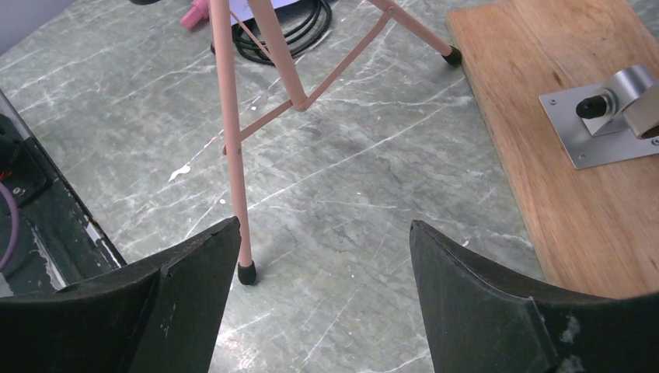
If I flick the brown wooden board at (543, 47) sideways toward whichever left-or-right border of the image is closest, does it go left or right?
Right
Would someone who claims the small silver metal bracket at (594, 151) lies right of the image centre be mistaken?
No
If a marble started at the small silver metal bracket at (594, 151) and rolled straight toward the left edge of the photo, would it cross the photo's centre line?
Yes
